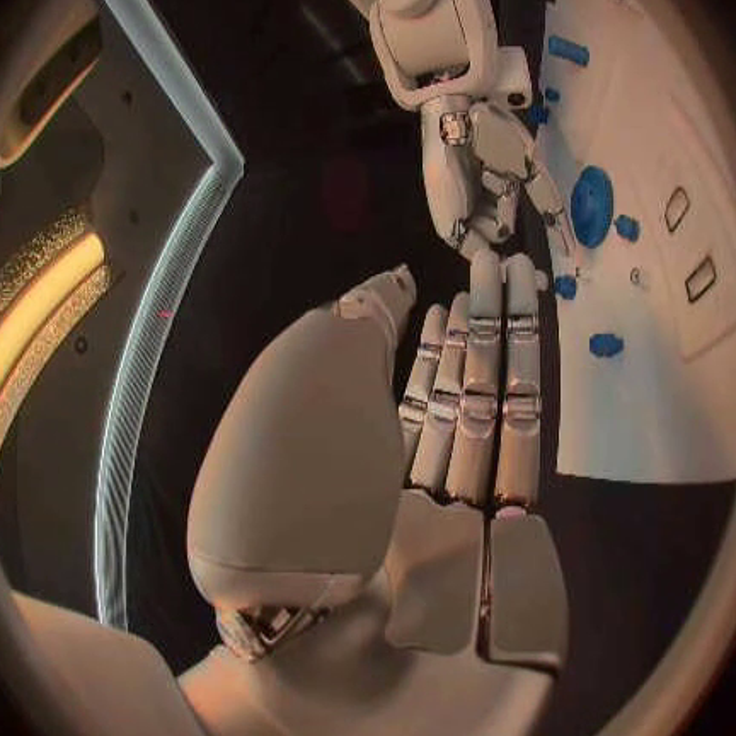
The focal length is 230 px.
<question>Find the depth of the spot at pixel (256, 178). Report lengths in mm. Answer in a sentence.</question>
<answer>From the viewpoint of this photo, the spot at pixel (256, 178) is 1164 mm away.</answer>
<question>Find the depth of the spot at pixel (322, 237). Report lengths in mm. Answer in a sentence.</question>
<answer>From the viewpoint of this photo, the spot at pixel (322, 237) is 846 mm away.</answer>
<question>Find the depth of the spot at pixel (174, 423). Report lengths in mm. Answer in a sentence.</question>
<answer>From the viewpoint of this photo, the spot at pixel (174, 423) is 820 mm away.</answer>
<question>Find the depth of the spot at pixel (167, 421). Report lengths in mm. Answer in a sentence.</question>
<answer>From the viewpoint of this photo, the spot at pixel (167, 421) is 832 mm away.</answer>
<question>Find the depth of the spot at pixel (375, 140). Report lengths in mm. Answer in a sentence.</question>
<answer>From the viewpoint of this photo, the spot at pixel (375, 140) is 916 mm away.</answer>
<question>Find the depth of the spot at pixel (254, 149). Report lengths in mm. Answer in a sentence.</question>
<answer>From the viewpoint of this photo, the spot at pixel (254, 149) is 1197 mm away.</answer>
